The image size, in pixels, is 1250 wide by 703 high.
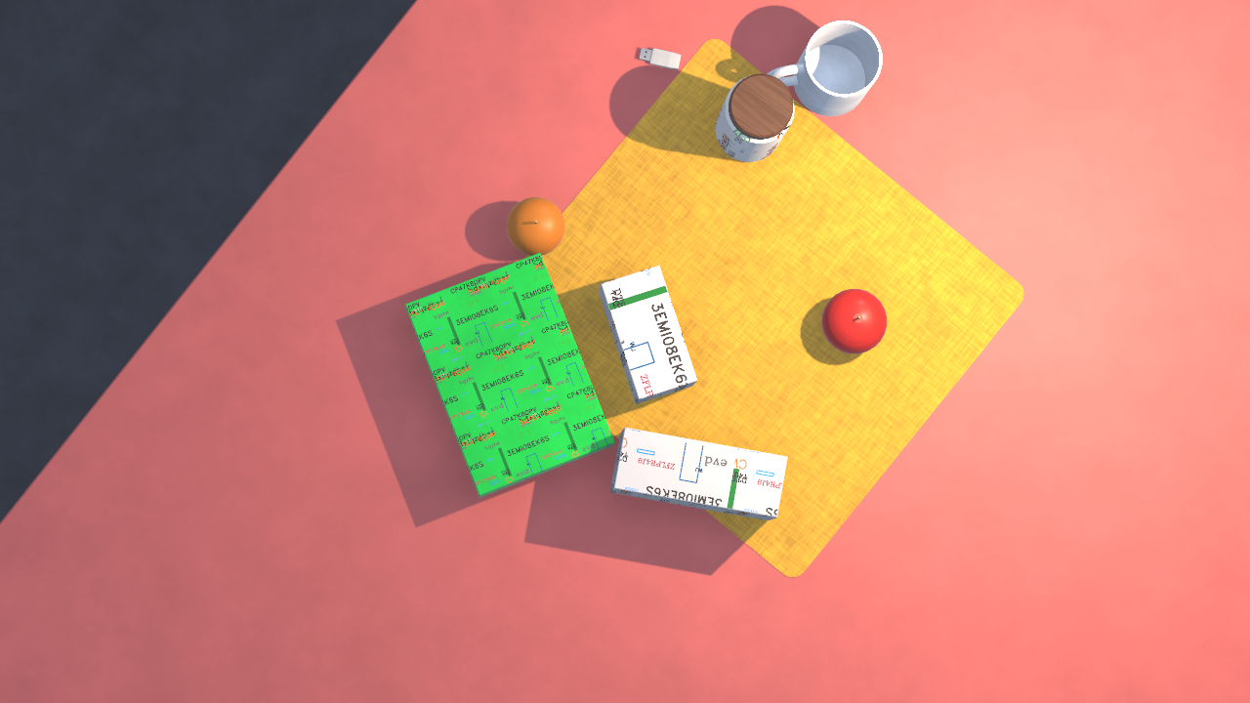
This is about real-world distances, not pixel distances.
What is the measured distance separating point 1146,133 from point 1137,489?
0.38m

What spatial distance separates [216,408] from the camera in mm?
2840

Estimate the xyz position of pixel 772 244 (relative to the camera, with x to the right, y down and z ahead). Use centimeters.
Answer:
(15.4, -11.1, 288.3)

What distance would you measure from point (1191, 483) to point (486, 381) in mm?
743

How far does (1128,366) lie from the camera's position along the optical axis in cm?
289.1

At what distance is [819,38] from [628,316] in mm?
352

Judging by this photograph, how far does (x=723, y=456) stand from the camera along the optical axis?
2.77 metres

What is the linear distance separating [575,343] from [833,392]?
0.28 m

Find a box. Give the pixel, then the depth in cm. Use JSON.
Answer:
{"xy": [647, 334], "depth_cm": 279.9}

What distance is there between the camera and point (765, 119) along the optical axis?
275.1 centimetres

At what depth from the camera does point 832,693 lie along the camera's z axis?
2844 millimetres

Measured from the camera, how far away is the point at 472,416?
9.165 feet

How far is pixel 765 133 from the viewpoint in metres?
2.75

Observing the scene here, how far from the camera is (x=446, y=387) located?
2795 mm

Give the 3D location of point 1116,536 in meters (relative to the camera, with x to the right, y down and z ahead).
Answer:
(0.511, 0.192, 2.873)
